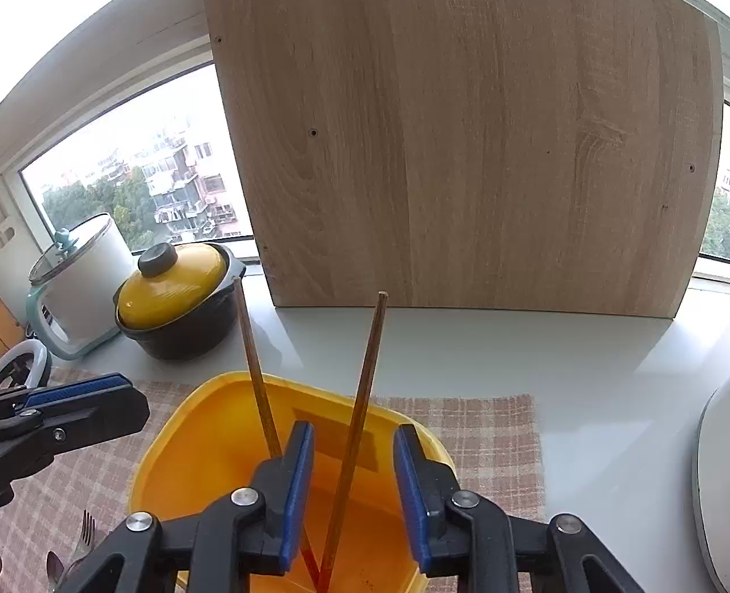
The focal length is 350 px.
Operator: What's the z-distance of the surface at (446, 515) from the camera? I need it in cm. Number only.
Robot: 7
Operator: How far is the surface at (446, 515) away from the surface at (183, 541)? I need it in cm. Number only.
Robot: 6
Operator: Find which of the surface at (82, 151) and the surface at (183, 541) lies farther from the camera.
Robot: surface at (82, 151)
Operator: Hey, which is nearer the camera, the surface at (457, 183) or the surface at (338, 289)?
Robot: surface at (457, 183)
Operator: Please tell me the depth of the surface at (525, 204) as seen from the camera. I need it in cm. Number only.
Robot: 32
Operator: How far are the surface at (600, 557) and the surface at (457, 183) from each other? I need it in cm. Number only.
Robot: 32
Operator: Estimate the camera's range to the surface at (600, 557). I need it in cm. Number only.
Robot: 5
